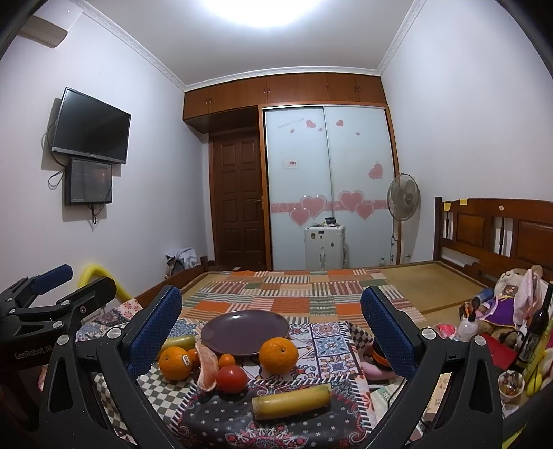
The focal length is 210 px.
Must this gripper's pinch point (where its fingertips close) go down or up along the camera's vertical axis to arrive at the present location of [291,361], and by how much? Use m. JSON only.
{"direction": "down", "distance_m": 0.177}

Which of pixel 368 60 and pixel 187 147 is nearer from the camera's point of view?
pixel 368 60

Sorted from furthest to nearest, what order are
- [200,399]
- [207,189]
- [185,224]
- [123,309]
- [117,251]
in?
[207,189]
[185,224]
[117,251]
[123,309]
[200,399]

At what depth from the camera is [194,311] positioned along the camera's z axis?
93.9 centimetres

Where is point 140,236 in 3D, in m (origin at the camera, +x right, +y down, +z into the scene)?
(-1.153, 0.066, 1.656)

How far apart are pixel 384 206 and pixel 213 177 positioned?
2.347 m

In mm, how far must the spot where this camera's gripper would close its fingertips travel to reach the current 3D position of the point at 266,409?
206

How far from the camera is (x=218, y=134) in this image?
2.941 metres

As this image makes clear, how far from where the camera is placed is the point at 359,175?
2.148 meters

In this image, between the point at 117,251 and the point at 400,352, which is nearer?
the point at 400,352

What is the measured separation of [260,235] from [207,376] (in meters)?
2.707

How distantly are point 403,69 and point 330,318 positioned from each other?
227.6 cm

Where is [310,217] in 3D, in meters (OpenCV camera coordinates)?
(0.430, -0.125, 2.289)

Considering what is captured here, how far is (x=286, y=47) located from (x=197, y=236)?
2599mm

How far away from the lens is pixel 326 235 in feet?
6.219

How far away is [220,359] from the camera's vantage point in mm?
318

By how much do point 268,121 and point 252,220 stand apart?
134.9 centimetres

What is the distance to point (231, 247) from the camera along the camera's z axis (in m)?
3.072

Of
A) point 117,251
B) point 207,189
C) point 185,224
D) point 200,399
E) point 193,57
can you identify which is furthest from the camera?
point 207,189

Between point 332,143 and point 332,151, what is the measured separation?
98 millimetres

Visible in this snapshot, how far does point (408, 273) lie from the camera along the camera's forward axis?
1.202 m

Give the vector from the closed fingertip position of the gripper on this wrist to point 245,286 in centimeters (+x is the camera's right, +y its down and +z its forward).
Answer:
(-15.4, 31.7, 115.0)

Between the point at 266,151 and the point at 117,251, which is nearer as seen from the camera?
the point at 117,251

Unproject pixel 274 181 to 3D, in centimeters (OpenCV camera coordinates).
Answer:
(4.2, -53.0, 231.9)

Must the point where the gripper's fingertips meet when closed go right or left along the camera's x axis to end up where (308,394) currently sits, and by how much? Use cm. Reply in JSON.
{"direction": "right", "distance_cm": 4.9}

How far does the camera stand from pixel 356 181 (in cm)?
216.2

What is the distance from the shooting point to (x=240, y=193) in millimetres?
2967
